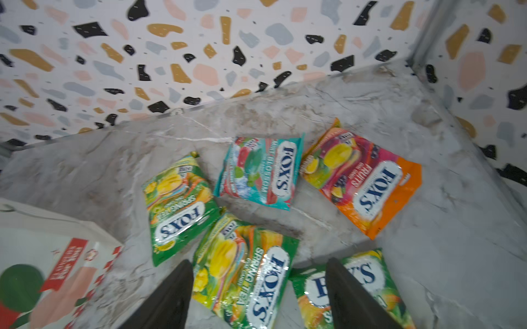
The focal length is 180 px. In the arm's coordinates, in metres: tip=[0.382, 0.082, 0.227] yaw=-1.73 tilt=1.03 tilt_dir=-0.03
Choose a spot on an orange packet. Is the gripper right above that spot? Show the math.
Orange packet: at (366, 179)
Going straight down, the gripper lands at: (286, 279)
Gap right in the picture: about 0.135 m
Gap up in the picture: about 0.123 m
Picture right, in the arm's axes = (cos(yaw), sin(yaw)) = (cos(-1.73), sin(-1.73)) = (-0.159, -0.987)
Picture up, in the arm's axes = (-sin(yaw), cos(yaw)) = (0.987, -0.159)
Move = gap right * picture right + gap up * picture up = 0.135 * (-0.159, -0.987) + 0.123 * (0.987, -0.159) = (0.100, -0.153) m
New position = tip + move = (0.382, 0.082) + (0.100, -0.153) = (0.482, -0.071) m
Length of the move = sqrt(0.100^2 + (-0.153)^2) = 0.183 m
Lined up (within 0.02 m)? 0.183 >= 0.02, so no
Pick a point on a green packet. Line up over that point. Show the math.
Green packet: at (182, 207)
Going straight down, the gripper lands at: (286, 279)
Gap right in the picture: about -0.184 m
Gap up in the picture: about 0.109 m
Picture right, in the arm's axes = (cos(yaw), sin(yaw)) = (cos(-1.73), sin(-1.73)) = (-0.159, -0.987)
Picture up, in the arm's axes = (-sin(yaw), cos(yaw)) = (0.987, -0.159)
Move = gap right * picture right + gap up * picture up = -0.184 * (-0.159, -0.987) + 0.109 * (0.987, -0.159) = (0.137, 0.164) m
New position = tip + move = (0.382, 0.082) + (0.137, 0.164) = (0.519, 0.246) m
Length of the move = sqrt(0.137^2 + 0.164^2) = 0.214 m
Lined up already (within 0.02 m)? 0.214 >= 0.02, so no
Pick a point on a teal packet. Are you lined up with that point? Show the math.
Teal packet: at (258, 175)
Going straight down, the gripper lands at: (286, 279)
Gap right in the picture: about -0.035 m
Gap up in the picture: about 0.146 m
Picture right, in the arm's axes = (cos(yaw), sin(yaw)) = (cos(-1.73), sin(-1.73)) = (-0.159, -0.987)
Picture up, in the arm's axes = (-sin(yaw), cos(yaw)) = (0.987, -0.159)
Move = gap right * picture right + gap up * picture up = -0.035 * (-0.159, -0.987) + 0.146 * (0.987, -0.159) = (0.150, 0.011) m
New position = tip + move = (0.382, 0.082) + (0.150, 0.011) = (0.532, 0.093) m
Length of the move = sqrt(0.150^2 + 0.011^2) = 0.150 m
Lined up (within 0.02 m)? 0.150 >= 0.02, so no
